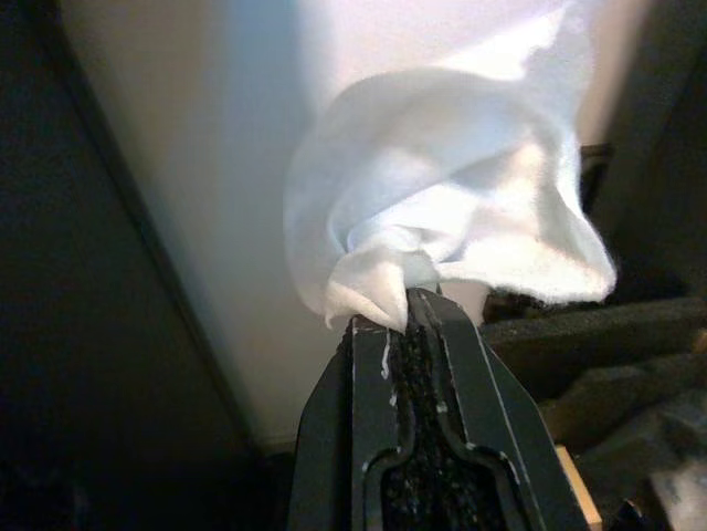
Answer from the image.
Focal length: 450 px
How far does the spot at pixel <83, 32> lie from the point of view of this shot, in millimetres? 320 millimetres
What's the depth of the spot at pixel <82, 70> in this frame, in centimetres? 33.9 centimetres
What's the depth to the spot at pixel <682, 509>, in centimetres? 43.3 centimetres
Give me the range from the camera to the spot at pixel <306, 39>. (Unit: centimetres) 35.6 centimetres
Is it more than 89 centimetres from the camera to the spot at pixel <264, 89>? no
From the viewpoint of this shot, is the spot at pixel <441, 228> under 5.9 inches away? yes
